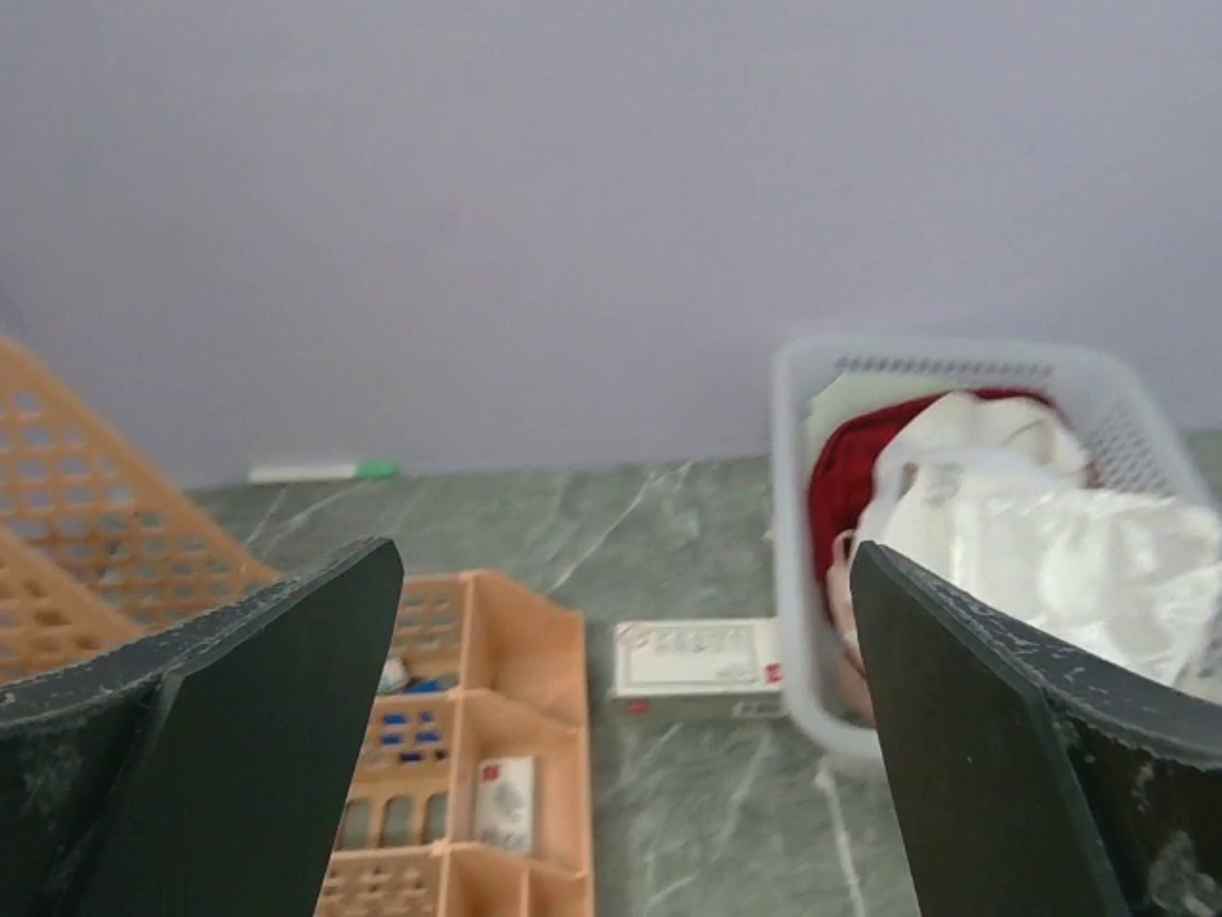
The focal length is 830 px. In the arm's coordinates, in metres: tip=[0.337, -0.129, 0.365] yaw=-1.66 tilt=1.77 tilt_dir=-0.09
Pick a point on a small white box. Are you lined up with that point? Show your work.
Small white box: at (505, 793)
Going straight down, the gripper lands: below the picture
Error right in the picture ~ -0.076 m
Error up in the picture ~ 0.120 m
Picture right, in the arm's axes = (cos(yaw), sin(yaw)) = (cos(-1.66), sin(-1.66)) = (-0.089, -0.996)
Picture up, in the arm's axes = (-sin(yaw), cos(yaw)) = (0.996, -0.089)
Move = error right * picture right + error up * picture up = -0.076 * (-0.089, -0.996) + 0.120 * (0.996, -0.089) = (0.126, 0.065) m
Goal = tip + move = (0.337, -0.129) + (0.126, 0.065) = (0.463, -0.064) m
Distance to move = sqrt(0.126**2 + 0.065**2) = 0.142 m
Lined up (within 0.02 m)? 0.142 >= 0.02, so no
